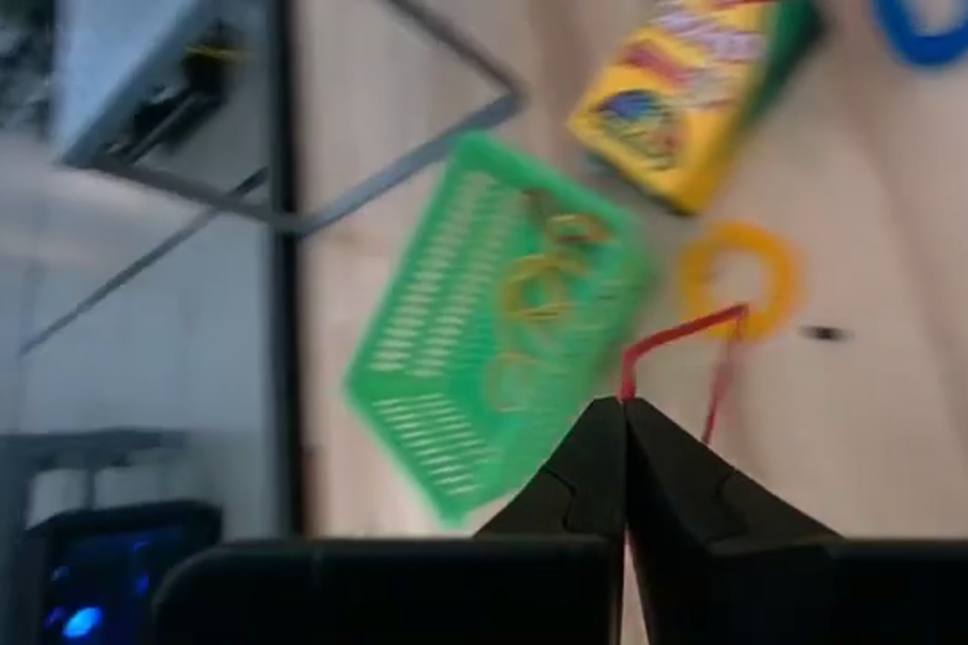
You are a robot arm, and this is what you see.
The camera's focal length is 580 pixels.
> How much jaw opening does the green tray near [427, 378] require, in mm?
Best guess: 116 mm.
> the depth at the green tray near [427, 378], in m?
The camera is 0.329 m from the green tray near [427, 378].
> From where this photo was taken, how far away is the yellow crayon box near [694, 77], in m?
I'd estimate 0.244 m.
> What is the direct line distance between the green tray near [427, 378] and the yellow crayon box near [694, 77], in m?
My estimate is 0.208 m.
